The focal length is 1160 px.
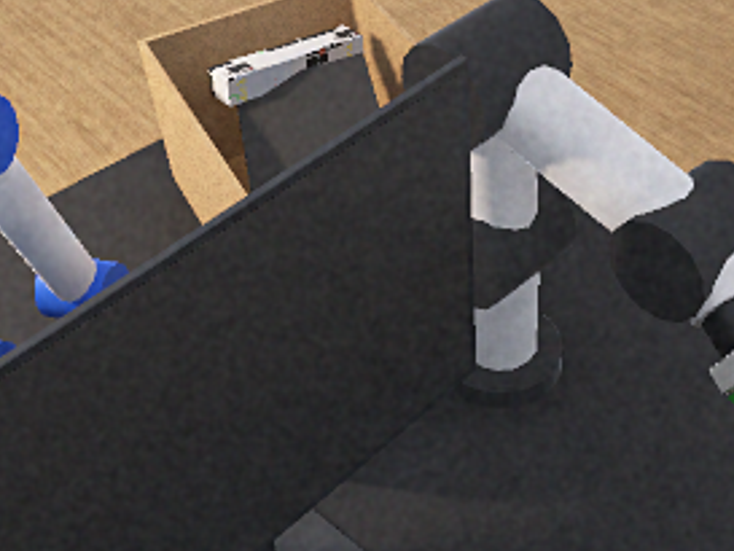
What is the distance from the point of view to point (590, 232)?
1.51m

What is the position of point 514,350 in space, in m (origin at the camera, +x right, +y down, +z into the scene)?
(0.163, 0.083, 1.278)

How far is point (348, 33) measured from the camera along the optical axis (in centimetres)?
154.3

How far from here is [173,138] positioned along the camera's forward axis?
1537 millimetres

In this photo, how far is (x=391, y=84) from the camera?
1576 mm

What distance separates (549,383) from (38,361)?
0.69 metres

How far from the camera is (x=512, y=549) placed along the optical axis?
1170 mm

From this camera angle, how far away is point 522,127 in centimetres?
105.6

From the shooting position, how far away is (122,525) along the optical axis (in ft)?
2.98

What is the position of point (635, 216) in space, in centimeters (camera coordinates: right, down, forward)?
(24.1, -5.3, 104.2)

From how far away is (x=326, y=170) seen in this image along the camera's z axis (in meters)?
0.89
